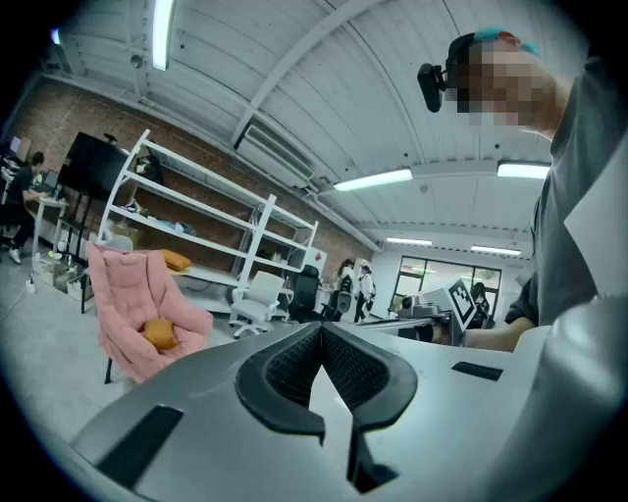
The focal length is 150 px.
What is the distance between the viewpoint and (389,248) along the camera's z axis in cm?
581.0

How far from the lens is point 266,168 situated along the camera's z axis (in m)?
2.44

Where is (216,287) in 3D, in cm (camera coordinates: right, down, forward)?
(-173.5, 64.0, 222.0)

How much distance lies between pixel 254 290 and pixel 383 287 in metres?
5.04

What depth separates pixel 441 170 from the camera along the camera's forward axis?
4.788 feet

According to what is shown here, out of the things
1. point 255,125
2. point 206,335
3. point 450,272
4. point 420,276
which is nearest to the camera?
point 206,335

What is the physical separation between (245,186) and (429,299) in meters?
3.02

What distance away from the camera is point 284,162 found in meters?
2.21

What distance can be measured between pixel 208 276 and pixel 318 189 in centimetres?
265.8

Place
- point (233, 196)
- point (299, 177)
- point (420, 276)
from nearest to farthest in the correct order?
1. point (233, 196)
2. point (299, 177)
3. point (420, 276)

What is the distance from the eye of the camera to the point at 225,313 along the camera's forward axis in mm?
2049

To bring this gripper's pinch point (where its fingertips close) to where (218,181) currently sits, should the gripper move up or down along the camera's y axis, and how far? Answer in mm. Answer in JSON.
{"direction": "up", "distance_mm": 1039}

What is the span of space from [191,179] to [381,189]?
11.055ft

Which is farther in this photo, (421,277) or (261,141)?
(421,277)

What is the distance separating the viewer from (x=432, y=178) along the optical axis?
6.081ft

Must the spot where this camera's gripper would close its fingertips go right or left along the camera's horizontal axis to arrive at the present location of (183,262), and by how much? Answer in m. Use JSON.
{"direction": "left", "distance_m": 1.202}

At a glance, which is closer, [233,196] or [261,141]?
[261,141]

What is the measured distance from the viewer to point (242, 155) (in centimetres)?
218.4

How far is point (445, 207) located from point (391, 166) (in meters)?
1.51

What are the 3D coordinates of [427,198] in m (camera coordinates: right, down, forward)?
(2.075, -0.988, 2.348)

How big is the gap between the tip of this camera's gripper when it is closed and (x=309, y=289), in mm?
2390

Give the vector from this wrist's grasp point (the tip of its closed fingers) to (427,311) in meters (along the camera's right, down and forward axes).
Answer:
(0.145, 0.032, 0.061)

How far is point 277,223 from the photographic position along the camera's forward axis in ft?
9.88

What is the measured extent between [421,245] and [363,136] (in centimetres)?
482.9

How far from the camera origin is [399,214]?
3272 millimetres

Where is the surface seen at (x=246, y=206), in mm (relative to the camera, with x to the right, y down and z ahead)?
(-1299, -815, 2513)

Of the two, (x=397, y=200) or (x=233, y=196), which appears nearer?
(x=233, y=196)
